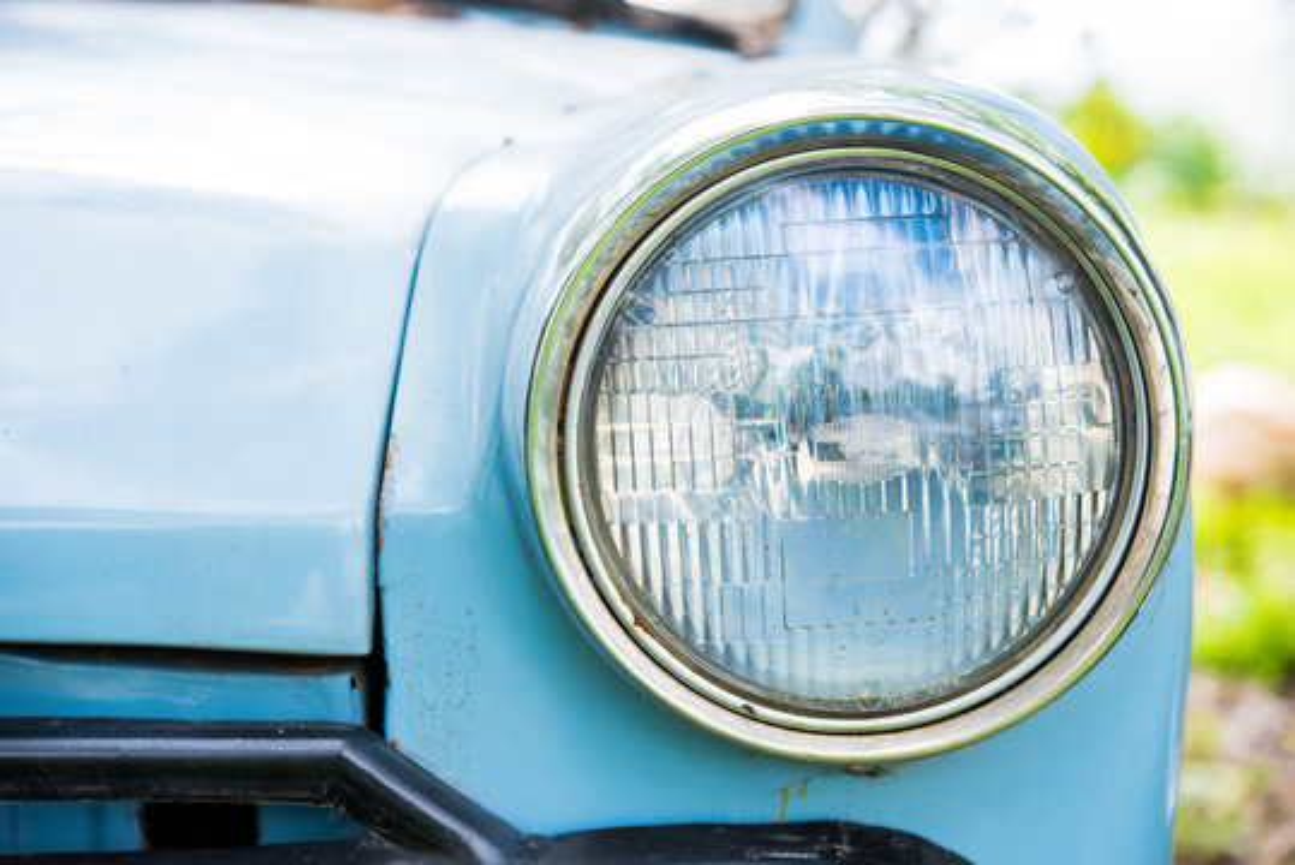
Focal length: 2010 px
The width of the headlight glass lens at 851,440 is 0.180 m.
The chrome trim ring at 981,171 is roughly 0.205 m across.
The camera is separated from the chrome trim ring at 981,171 by 0.621 m.
The Euclidean distance from the headlight glass lens at 851,440 to the chrome trim ring at 981,171 measures 0.092 m.
